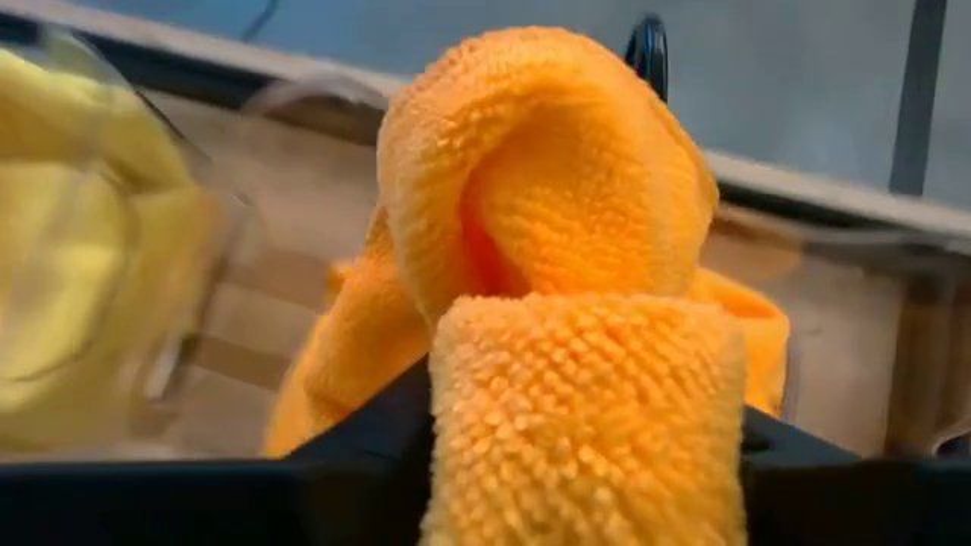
Q1. how much to move the arm left or right and up or down so it lines up with the bunched orange towel near (562, 181)
(Unit: millimeters) Number only. Use signs: + is left and down.
A1. -1, -40

Q2. What is the distance between the camera and the bunched orange towel near (562, 181) (millimeters)? Number only.
A2. 87

